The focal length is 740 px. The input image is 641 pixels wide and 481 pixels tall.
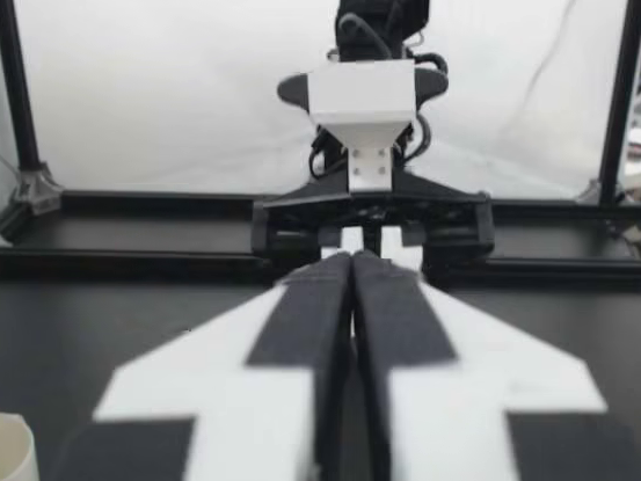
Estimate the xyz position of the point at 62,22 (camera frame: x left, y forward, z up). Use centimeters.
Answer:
(28.5, 82.9, 24.1)

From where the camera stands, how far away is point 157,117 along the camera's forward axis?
87.5 centimetres

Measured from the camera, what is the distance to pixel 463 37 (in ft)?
2.710

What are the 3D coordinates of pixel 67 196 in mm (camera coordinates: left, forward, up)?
(294, 877, 51)

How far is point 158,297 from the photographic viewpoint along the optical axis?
68.1cm

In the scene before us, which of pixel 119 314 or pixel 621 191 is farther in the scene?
pixel 621 191

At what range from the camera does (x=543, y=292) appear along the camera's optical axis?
0.688m

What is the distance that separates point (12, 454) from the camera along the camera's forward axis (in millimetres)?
448

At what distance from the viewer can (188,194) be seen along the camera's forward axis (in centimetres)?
86.4

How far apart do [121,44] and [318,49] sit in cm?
22.1

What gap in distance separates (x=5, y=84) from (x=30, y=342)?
0.347 meters

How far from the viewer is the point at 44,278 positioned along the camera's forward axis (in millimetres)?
719

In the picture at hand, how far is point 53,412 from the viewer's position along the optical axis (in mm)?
536

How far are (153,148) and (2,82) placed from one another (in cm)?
17.4

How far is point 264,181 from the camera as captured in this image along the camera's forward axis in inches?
35.60

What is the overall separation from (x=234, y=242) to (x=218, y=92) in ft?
0.630

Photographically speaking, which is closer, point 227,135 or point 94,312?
point 94,312

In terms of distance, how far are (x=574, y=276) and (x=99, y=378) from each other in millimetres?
448

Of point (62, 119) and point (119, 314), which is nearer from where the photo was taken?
point (119, 314)

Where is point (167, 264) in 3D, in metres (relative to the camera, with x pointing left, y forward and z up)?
(0.148, 0.725, -0.024)

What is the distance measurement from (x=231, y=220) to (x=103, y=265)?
15.9 cm
